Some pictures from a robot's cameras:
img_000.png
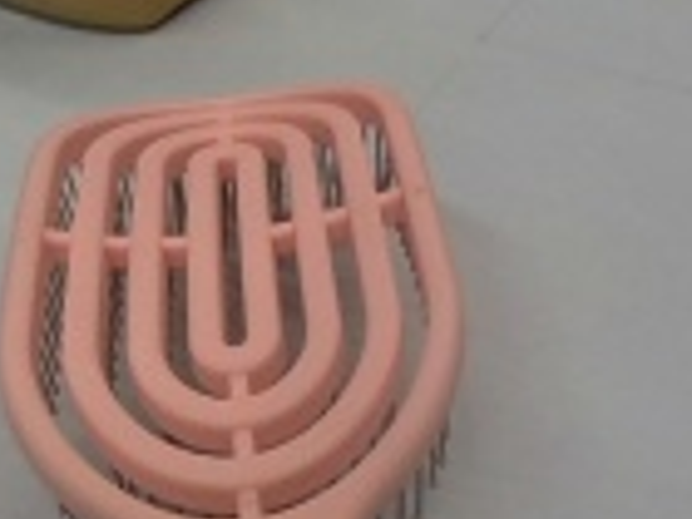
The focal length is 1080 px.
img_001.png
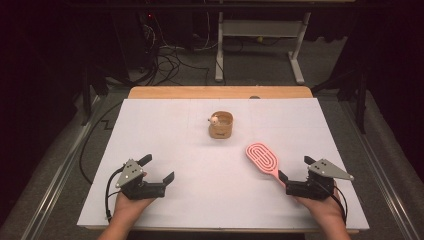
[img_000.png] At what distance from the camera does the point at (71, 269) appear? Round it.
Depth: 18 centimetres.
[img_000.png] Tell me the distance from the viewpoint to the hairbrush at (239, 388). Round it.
Its depth is about 16 centimetres.
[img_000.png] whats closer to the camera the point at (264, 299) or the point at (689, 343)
The point at (264, 299) is closer.
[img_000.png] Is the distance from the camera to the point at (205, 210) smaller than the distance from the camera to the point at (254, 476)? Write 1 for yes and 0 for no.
0
